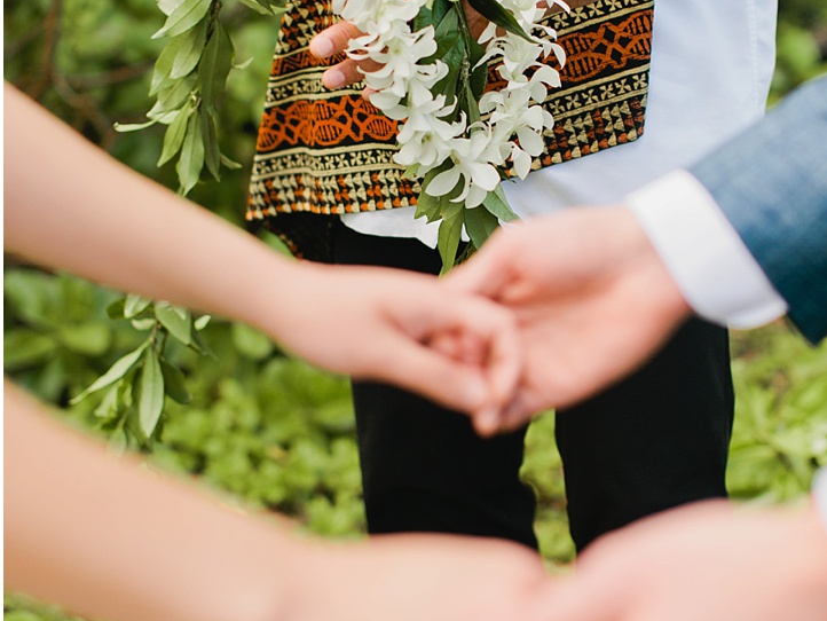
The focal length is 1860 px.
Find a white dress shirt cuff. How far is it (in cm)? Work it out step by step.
Location: (705, 252)
Endpoints: (650, 185), (762, 324)
Apparent size = √((762 − 650)² + (324 − 185)²) = 179 px
True size ≈ 9.9 cm
Distance = focal length × true size / apparent size = 1860 × 9.9 / 179 = 102.9 cm
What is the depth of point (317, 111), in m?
1.412
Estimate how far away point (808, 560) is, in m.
0.867
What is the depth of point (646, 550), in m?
0.871
